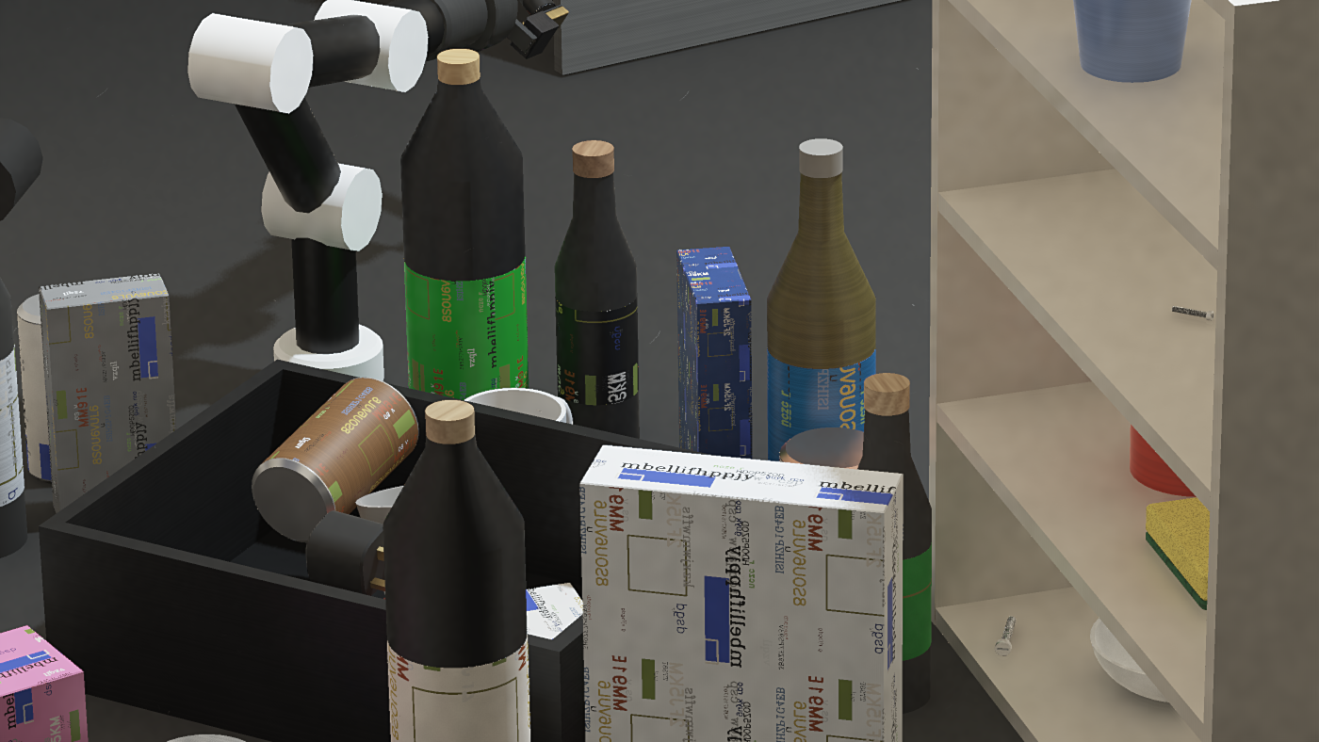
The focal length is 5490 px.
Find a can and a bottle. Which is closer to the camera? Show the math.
Can: at (335, 457), depth ≈ 372.2 cm
Bottle: at (456, 594), depth ≈ 337.9 cm
Depths: 337.9 < 372.2
Answer: bottle
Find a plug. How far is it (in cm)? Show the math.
Position in the image: (347, 554)
Endpoints: (340, 587), (357, 517)
Size in pixels = √((357 - 340)² + (587 - 517)²) = 72 px
True size ≈ 4.8 cm
Distance from the camera = focal length · true size / size in pixels = 5490 · 4.8 / 72 = 366.0 cm
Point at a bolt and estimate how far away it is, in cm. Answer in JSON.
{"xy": [1004, 642], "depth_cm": 370.3}
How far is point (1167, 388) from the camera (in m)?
3.360
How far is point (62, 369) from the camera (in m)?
3.883
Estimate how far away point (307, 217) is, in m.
4.065
